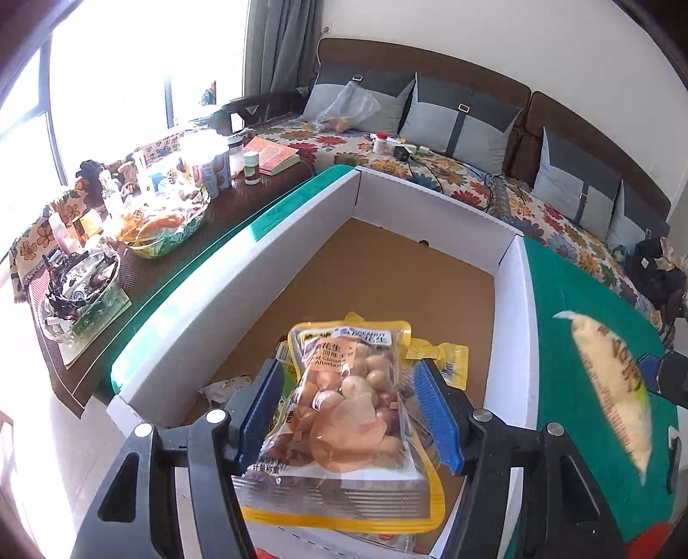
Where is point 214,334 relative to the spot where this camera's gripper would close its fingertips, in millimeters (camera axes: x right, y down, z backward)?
(-130, 4, -106)

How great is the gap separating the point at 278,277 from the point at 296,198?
26.5 cm

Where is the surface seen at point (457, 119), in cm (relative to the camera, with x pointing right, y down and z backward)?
(53.4, -84.9, -99.5)

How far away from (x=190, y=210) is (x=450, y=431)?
0.58 metres

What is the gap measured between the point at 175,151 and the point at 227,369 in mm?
1051

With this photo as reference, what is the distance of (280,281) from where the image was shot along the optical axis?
0.33 m

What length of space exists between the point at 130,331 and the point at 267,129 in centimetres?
119.1

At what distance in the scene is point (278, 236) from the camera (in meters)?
0.28

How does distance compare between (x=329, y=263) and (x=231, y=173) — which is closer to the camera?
(x=329, y=263)

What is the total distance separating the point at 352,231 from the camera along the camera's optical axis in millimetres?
457

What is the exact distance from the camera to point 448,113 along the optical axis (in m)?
1.00

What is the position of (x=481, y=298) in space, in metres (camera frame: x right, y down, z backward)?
(0.218, 0.005, -0.392)

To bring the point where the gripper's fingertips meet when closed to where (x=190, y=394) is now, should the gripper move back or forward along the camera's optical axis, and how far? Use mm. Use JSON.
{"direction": "forward", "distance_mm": 92}

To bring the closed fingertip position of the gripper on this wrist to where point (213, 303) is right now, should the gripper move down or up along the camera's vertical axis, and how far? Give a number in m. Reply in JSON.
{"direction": "up", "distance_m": 0.027}

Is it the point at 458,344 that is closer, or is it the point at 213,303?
the point at 213,303

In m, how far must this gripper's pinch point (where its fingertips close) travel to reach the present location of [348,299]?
0.23

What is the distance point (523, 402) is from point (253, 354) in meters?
0.28

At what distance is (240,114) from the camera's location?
1.07 m

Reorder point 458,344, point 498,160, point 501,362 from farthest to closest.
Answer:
1. point 498,160
2. point 458,344
3. point 501,362

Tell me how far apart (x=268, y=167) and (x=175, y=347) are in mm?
714

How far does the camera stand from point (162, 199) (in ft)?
1.55

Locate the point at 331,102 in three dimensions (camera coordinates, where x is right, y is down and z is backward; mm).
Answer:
(-79, -1015, -1128)

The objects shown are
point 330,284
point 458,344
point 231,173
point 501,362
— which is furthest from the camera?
point 231,173

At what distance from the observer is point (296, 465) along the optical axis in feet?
0.32

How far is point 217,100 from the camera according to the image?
3.997 feet

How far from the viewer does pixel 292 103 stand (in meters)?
1.33

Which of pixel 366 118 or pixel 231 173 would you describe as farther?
pixel 366 118
